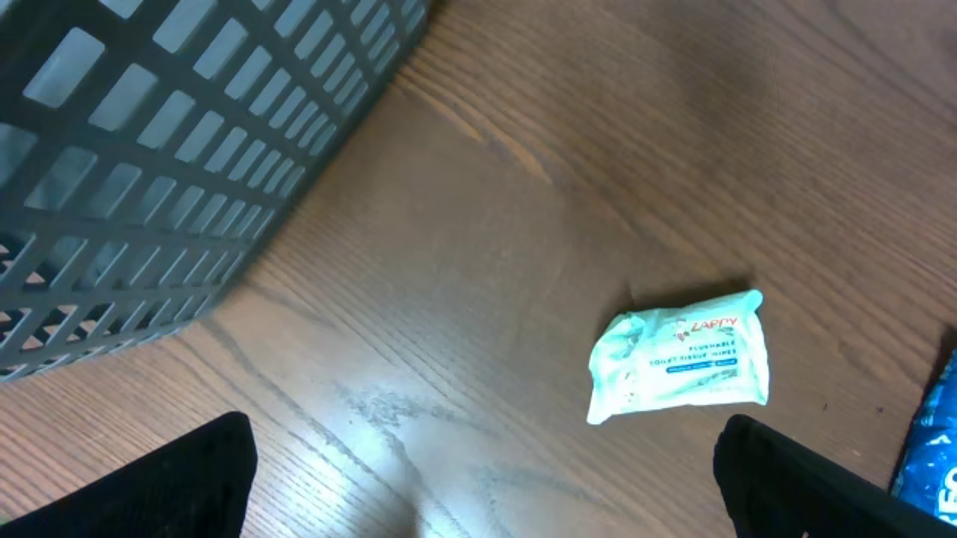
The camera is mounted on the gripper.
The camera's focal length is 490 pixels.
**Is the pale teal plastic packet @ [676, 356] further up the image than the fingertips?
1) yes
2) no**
1

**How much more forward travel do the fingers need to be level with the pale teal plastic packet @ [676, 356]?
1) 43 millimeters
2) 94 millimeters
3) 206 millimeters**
3

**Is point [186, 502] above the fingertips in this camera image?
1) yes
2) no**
2

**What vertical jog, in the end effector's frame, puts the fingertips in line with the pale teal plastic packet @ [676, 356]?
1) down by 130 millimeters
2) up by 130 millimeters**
1

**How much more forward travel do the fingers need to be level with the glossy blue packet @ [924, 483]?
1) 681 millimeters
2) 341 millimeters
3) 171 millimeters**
3

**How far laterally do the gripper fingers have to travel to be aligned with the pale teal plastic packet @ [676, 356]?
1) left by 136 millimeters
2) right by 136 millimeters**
2

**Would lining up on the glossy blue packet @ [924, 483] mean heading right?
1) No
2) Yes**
2

